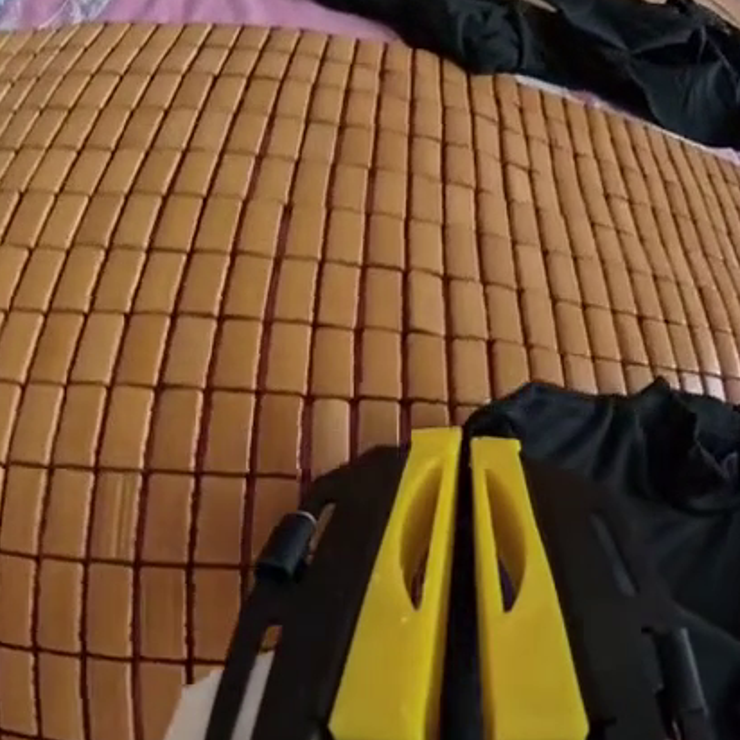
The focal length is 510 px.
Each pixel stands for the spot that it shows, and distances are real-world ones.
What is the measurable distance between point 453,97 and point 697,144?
0.349 metres

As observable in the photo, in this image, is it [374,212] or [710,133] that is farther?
[710,133]

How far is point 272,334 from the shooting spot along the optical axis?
0.302 m

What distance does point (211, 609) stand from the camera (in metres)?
0.232

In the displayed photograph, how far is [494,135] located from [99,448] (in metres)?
0.394

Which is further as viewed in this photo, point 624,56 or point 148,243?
point 624,56

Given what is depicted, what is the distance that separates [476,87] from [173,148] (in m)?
0.288

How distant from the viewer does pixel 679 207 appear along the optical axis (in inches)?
17.83

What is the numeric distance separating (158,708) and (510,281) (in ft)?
1.125

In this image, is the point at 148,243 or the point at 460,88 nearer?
the point at 148,243

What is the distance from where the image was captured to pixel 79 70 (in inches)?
15.11

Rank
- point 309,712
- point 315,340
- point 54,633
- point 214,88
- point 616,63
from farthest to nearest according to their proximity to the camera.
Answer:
1. point 616,63
2. point 214,88
3. point 315,340
4. point 54,633
5. point 309,712

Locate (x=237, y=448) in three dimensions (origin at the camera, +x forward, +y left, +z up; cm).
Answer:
(27.0, 7.2, -4.1)

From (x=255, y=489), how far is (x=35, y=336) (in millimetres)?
169

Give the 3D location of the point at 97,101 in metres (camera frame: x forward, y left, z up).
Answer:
(0.368, 0.234, 0.223)

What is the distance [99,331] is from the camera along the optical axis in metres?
0.286

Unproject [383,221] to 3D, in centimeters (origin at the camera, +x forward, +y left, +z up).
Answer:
(35.4, -0.7, 10.5)

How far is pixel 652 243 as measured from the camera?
0.417m

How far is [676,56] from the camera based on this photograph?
0.531 meters

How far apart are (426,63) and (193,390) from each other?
0.385m

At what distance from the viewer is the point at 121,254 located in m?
0.311

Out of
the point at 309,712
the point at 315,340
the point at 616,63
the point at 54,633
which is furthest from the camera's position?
the point at 616,63

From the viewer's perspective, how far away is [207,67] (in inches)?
15.84
